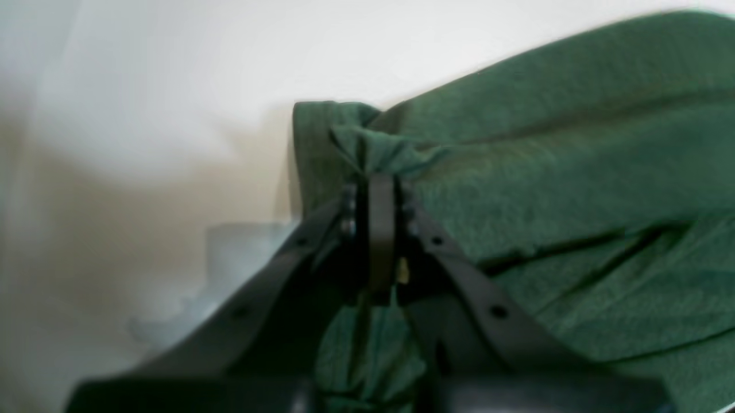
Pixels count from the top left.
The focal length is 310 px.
Tell me how far it is between the table at x=172, y=86 and the spot at x=428, y=158. (Unit: cm) Roughly is fine. Format: JSON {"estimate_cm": 15}
what depth is the spot at x=595, y=325 at
(Unit: cm) Roughly is fine. Format: JSON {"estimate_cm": 17}
Depth of the table at x=172, y=86 from the viewer (cm)? Roughly is fine. Format: JSON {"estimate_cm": 18}
